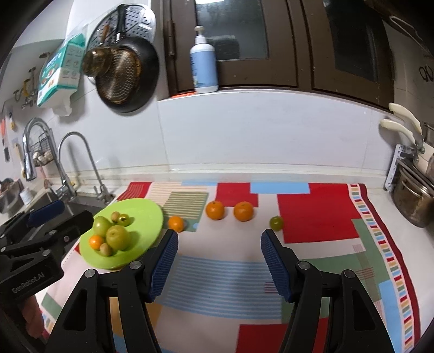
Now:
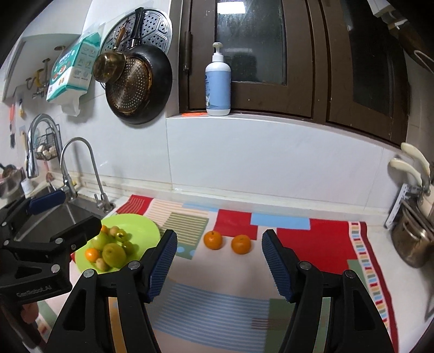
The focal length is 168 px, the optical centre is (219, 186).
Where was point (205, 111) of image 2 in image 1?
[194, 91]
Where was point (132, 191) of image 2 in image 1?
[130, 179]
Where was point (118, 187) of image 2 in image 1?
[116, 178]
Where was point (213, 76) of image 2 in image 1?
[198, 56]
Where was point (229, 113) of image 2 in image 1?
[218, 89]
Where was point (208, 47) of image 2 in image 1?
[191, 32]
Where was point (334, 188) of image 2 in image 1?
[328, 151]
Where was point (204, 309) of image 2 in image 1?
[214, 279]
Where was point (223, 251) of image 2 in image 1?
[226, 220]
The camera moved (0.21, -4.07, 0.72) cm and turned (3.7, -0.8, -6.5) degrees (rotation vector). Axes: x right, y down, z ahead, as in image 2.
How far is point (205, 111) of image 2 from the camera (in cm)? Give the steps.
Match in image 1: (194, 91)
Lens distortion: too large to triangulate
Estimated depth: about 41.8 cm
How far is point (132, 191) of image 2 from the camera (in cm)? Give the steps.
Match in image 1: (130, 179)
Lens distortion: too large to triangulate
Estimated depth: about 50.7 cm
